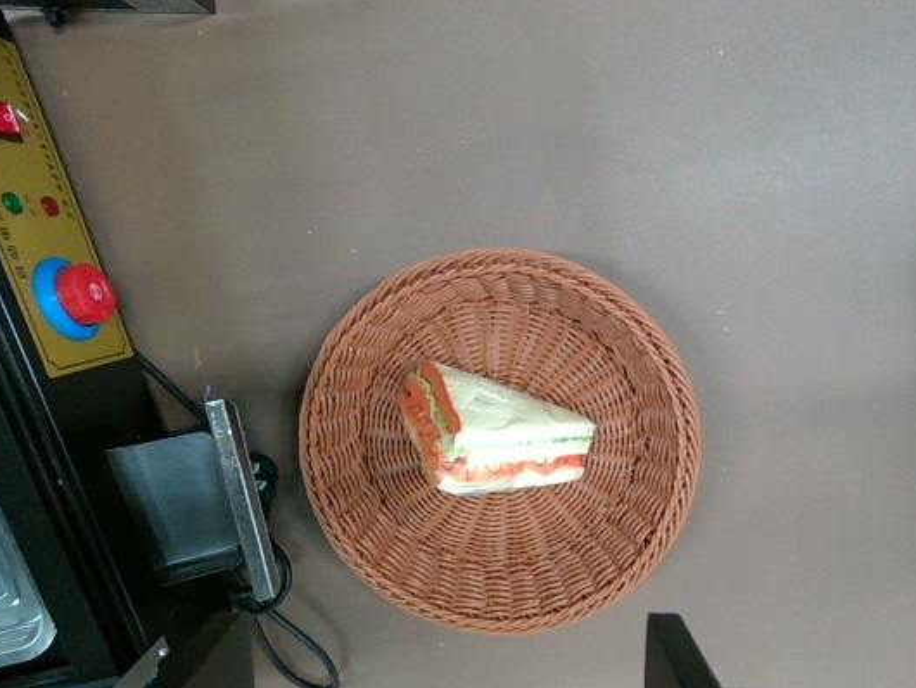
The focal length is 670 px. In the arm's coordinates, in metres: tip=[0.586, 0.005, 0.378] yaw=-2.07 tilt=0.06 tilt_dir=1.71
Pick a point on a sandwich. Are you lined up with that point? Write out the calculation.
Sandwich: at (486, 438)
Spot straight below the gripper: (505, 392)
Error right in the picture: about -0.010 m
Error up in the picture: about -0.018 m
Picture right, in the arm's axes = (cos(yaw), sin(yaw)) = (cos(-2.07), sin(-2.07)) = (-0.479, -0.878)
Picture up, in the arm's axes = (-sin(yaw), cos(yaw)) = (0.878, -0.479)
Move = error right * picture right + error up * picture up = -0.010 * (-0.479, -0.878) + (-0.018) * (0.878, -0.479) = (-0.011, 0.017) m
Target = tip + move = (0.586, 0.005) + (-0.011, 0.017) = (0.575, 0.022) m
Distance to move = sqrt((-0.011)^2 + 0.017^2) = 0.02025 m
Lined up (within 0.02 m)? 0.02025 >= 0.02, so no
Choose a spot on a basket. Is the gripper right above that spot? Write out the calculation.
Basket: at (531, 559)
Spot straight below the gripper: (505, 392)
Error right in the picture: about 0.017 m
Error up in the picture: about -0.147 m
Picture right, in the arm's axes = (cos(yaw), sin(yaw)) = (cos(-2.07), sin(-2.07)) = (-0.479, -0.878)
Picture up, in the arm's axes = (-sin(yaw), cos(yaw)) = (0.878, -0.479)
Move = error right * picture right + error up * picture up = 0.017 * (-0.479, -0.878) + (-0.147) * (0.878, -0.479) = (-0.137, 0.055) m
Target = tip + move = (0.586, 0.005) + (-0.137, 0.055) = (0.449, 0.060) m
Distance to move = sqrt((-0.137)^2 + 0.055^2) = 0.148 m
Lined up (within 0.02 m)? 0.148 >= 0.02, so no
